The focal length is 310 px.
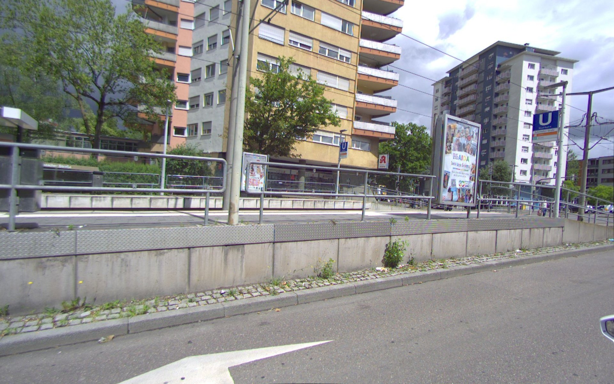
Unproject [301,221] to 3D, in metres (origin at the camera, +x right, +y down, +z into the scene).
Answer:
(-0.13, 0.42, 5.04)

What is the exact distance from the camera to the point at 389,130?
111 feet

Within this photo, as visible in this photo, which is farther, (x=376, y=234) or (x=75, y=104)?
(x=75, y=104)

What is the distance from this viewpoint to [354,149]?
33229 millimetres

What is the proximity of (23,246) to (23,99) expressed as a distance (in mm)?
37416

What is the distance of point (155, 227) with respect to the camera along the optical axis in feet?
12.8

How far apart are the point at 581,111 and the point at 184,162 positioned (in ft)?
100

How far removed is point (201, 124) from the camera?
32.0m

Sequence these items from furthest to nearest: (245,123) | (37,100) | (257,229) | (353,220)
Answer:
(37,100) > (245,123) > (353,220) > (257,229)

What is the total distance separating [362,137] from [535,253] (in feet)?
88.7

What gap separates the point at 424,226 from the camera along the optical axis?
6.48 meters

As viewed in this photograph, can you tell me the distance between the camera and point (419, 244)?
6435 millimetres

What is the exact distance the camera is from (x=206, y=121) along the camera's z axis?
31.4m

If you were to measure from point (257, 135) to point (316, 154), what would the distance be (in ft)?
28.4

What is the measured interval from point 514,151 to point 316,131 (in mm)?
66565

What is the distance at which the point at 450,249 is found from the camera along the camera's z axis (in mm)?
6931

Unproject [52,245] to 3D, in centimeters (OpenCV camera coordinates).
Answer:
(-274, 53, 336)

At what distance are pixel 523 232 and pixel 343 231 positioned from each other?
6144 mm

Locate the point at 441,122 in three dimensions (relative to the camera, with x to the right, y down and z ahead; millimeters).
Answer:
(2855, -1485, 6806)

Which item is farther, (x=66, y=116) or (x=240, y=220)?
(x=66, y=116)

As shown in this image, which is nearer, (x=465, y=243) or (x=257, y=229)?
(x=257, y=229)

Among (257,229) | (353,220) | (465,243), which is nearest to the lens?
(257,229)

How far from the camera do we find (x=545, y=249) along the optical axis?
839cm
